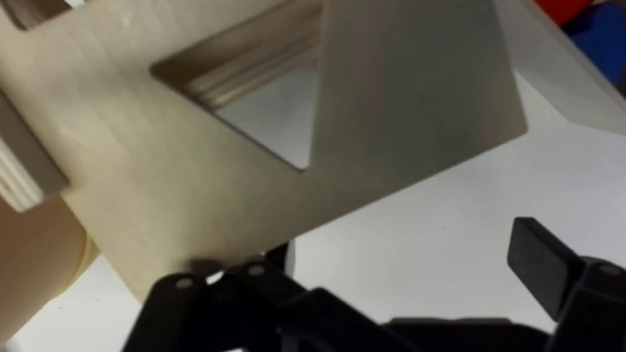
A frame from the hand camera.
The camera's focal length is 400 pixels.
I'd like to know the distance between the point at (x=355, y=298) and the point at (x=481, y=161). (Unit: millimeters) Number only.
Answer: 127
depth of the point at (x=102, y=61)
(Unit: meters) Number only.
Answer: 0.106
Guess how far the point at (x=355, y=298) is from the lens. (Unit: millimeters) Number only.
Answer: 280
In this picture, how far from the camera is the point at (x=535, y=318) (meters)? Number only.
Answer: 0.289
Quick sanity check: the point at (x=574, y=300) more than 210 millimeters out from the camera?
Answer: nope
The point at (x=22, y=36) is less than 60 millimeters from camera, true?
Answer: nope
